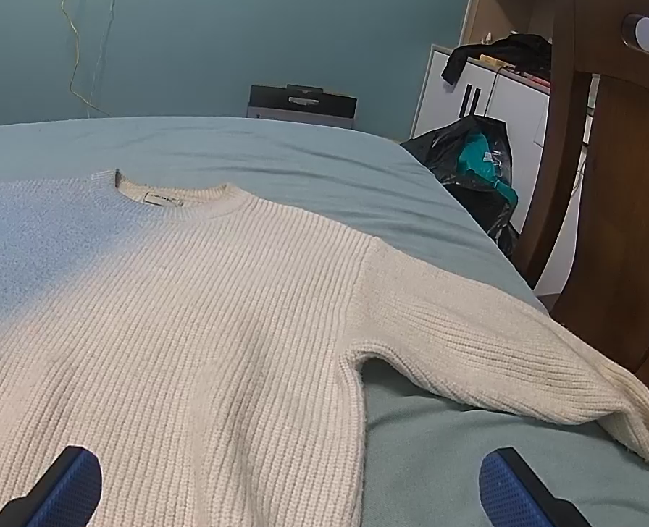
(1) What distance separates pixel <277, 5> from the camera? (Unit: metres)
Solution: 1.56 m
(2) Which is closer: pixel <37, 379>, pixel <36, 93>?
Solution: pixel <37, 379>
(3) Along the viewing direction, how far away is pixel <303, 27>? (Unit: metres)
Solution: 1.63 m
(4) Which has the larger distance to the camera, pixel <192, 9> or pixel <101, 357>?
Solution: pixel <192, 9>
(5) Could you estimate how far pixel <237, 39> is from the camera? (Unit: metres)
Solution: 1.60 m
